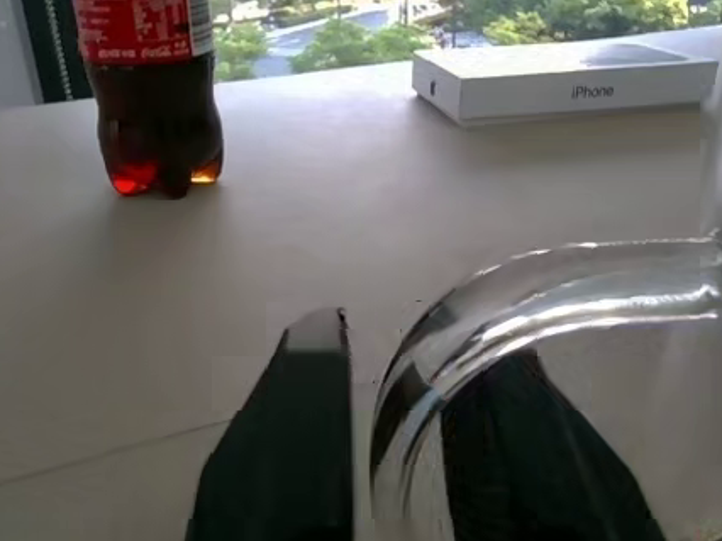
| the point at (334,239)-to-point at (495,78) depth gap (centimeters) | 15.4 |
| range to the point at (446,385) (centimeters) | 7.7 |
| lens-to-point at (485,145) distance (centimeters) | 41.6 |
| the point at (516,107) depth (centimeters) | 46.0 |
